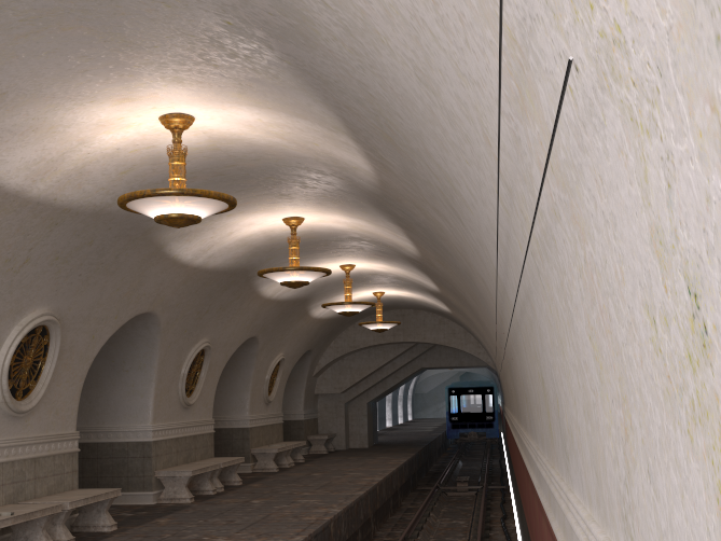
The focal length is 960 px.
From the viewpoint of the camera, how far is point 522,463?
10.2m

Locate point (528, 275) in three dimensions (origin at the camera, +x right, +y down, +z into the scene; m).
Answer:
(0.58, 0.02, 3.33)

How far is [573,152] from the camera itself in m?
1.53

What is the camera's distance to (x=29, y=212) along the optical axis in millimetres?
9067

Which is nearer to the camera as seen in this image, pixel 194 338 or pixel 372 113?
pixel 372 113

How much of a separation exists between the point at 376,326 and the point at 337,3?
59.8 ft

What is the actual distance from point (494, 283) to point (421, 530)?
12.8 m

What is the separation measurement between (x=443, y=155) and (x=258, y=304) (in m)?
13.5

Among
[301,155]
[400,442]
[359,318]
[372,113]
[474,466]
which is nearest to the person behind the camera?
[372,113]

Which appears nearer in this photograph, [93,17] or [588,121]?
[588,121]

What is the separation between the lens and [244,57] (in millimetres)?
6388

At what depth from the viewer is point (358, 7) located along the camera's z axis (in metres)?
3.73

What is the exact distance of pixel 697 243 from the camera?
890 millimetres

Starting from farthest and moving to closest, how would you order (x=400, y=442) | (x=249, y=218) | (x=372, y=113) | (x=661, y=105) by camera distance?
1. (x=400, y=442)
2. (x=249, y=218)
3. (x=372, y=113)
4. (x=661, y=105)

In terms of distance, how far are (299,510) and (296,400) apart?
1336 cm

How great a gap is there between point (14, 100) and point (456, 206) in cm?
357

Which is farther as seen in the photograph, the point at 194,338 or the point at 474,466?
the point at 474,466

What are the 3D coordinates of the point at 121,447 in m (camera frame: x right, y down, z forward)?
(-3.75, 2.78, 14.85)

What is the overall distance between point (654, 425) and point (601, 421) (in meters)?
0.70

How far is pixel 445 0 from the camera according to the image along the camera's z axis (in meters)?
2.33

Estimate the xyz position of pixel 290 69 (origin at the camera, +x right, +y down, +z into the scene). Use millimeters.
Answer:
(-448, -1282, 6168)

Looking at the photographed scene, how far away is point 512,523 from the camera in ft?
61.9

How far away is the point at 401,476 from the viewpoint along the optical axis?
21661 millimetres
